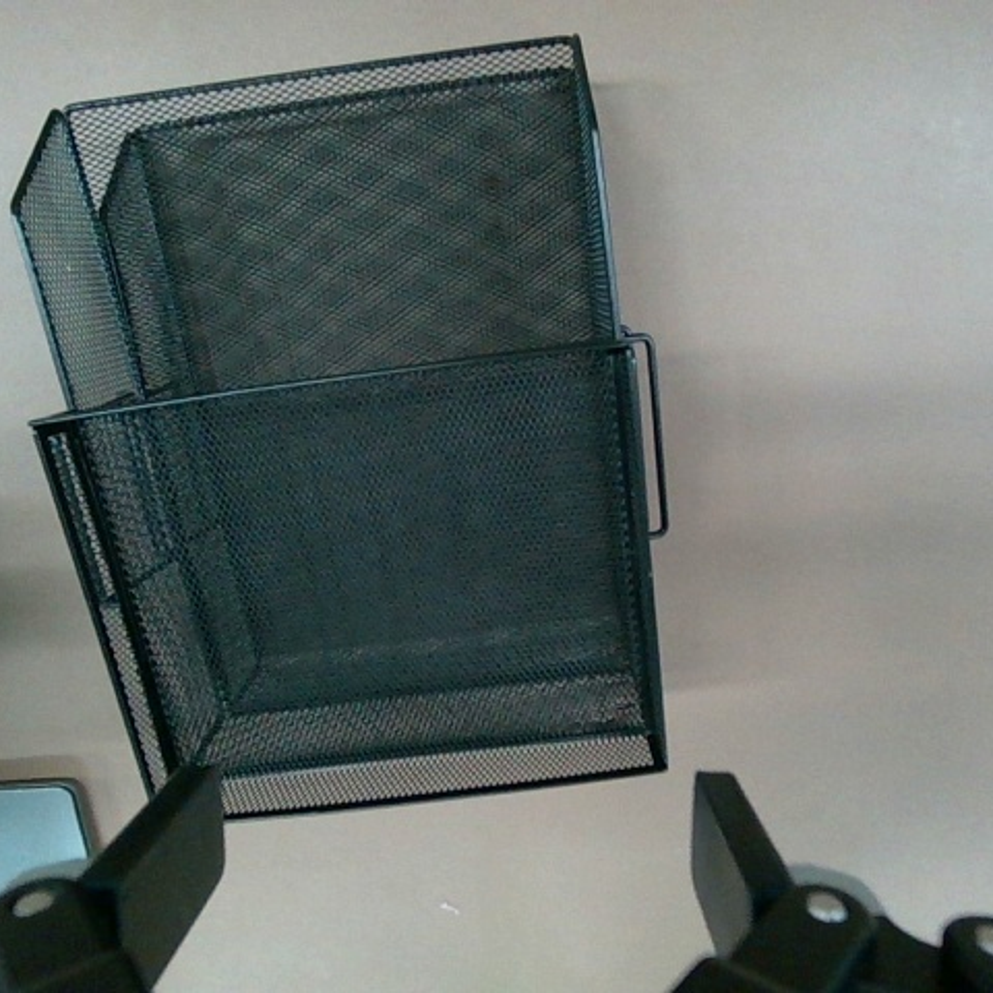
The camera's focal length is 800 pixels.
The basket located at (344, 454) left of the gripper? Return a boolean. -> True
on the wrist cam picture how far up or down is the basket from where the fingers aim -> Up: 2 inches.
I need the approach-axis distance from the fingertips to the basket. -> 13 inches.
